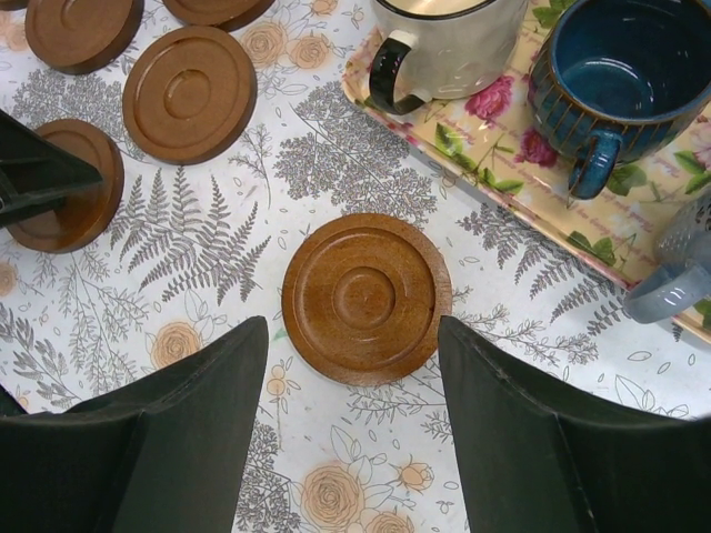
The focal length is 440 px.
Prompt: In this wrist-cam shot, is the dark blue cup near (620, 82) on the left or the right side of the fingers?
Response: right

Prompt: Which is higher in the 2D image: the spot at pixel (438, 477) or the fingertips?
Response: the fingertips

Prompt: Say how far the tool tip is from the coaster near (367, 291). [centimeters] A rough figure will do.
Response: 13

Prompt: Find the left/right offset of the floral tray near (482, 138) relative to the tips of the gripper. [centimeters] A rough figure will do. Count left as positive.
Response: -8

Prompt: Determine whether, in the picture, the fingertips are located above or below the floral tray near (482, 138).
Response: below

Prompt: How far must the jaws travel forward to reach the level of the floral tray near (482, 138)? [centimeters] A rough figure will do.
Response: 17

